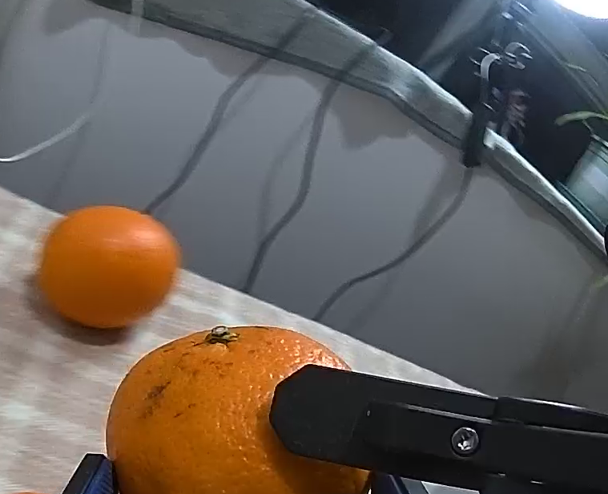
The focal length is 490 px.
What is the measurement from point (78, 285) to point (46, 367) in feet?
0.140

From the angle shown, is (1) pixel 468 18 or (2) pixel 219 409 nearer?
(2) pixel 219 409

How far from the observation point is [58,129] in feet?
1.442

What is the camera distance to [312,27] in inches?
16.53

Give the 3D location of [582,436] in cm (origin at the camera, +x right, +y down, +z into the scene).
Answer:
(4.4, 2.7, 6.3)

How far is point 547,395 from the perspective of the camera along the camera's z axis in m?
0.755

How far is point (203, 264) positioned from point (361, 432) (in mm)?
472

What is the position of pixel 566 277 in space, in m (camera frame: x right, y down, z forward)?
(0.365, 0.028, 0.615)

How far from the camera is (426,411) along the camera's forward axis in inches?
3.27

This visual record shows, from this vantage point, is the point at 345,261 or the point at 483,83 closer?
the point at 483,83

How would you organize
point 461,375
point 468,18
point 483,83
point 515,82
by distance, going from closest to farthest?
1. point 483,83
2. point 515,82
3. point 461,375
4. point 468,18

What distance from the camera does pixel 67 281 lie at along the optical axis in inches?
8.43

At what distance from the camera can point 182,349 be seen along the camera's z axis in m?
0.119

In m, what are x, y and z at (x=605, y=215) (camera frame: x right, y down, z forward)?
(0.444, -0.065, 0.630)

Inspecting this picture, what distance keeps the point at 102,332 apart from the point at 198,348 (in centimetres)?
14.9

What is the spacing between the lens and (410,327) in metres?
0.630

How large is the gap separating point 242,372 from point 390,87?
1.298 feet

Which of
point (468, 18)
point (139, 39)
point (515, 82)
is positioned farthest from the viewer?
point (468, 18)

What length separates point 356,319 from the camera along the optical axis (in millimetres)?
614

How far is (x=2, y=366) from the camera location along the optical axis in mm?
189

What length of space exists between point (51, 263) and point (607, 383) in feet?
2.974
